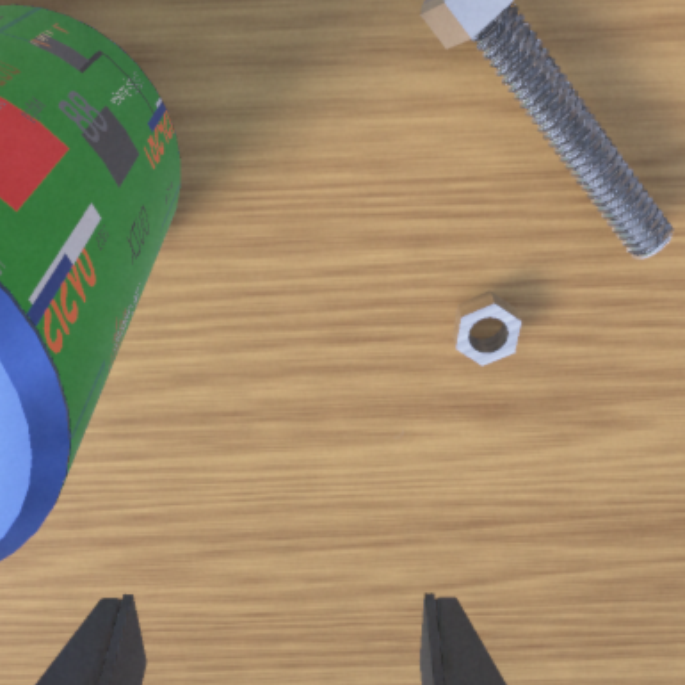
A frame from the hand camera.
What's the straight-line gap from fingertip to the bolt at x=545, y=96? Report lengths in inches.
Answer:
5 inches.
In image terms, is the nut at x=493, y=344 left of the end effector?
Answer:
No.
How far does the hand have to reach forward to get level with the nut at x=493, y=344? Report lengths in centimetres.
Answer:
12 centimetres.
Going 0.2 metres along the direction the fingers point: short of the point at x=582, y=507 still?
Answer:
No.
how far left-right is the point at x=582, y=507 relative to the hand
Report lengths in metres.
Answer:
0.09 metres to the right.
